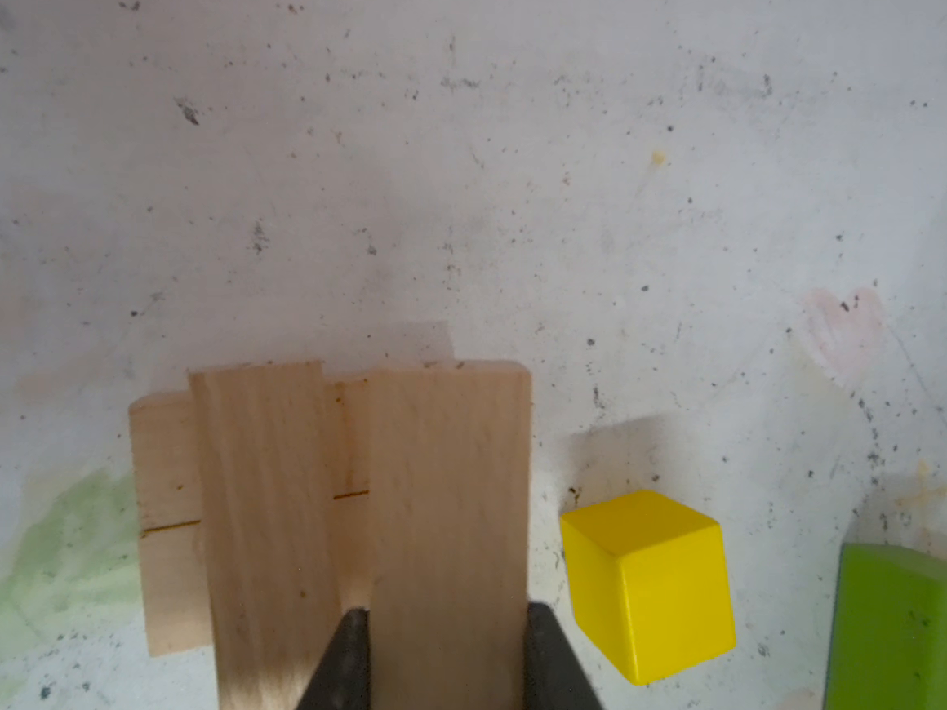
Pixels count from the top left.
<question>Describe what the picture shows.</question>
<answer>A gripper holds a wooden plank above a marked white surface, with other wooden pieces, a yellow block and a green block nearby.</answer>
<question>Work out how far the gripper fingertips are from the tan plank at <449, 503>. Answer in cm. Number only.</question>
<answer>2.8</answer>
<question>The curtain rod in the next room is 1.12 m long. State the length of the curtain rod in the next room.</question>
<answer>1.12 m</answer>
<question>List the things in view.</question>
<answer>wooden planks, yellow block, green block, dark gripper fingers</answer>
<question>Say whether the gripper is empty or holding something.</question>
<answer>The gripper is holding a wooden plank.</answer>
